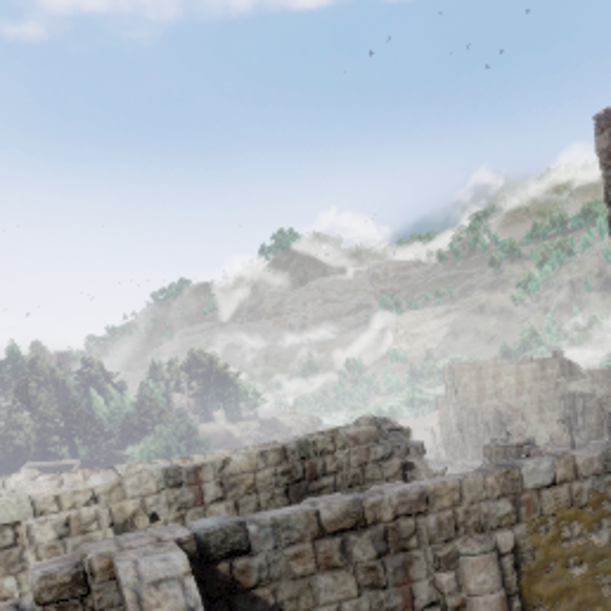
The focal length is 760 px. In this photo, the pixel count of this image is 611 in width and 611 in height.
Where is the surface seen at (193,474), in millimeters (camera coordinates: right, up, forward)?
(-1996, -3118, 13932)

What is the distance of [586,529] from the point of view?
11.7 metres

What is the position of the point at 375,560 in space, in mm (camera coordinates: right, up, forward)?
(973, -3677, 10502)

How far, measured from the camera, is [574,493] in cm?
1177

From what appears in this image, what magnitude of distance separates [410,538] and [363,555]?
0.79m

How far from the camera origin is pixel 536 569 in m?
11.3

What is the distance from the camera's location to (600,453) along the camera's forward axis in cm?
1203

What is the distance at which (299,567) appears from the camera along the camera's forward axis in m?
10.2

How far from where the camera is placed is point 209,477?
1403cm

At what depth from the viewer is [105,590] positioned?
9182 millimetres

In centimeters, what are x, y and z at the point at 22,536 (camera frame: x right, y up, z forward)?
(-454, -384, 1283)

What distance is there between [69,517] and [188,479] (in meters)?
2.05

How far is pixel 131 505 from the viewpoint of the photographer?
44.2 feet

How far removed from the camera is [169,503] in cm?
1370
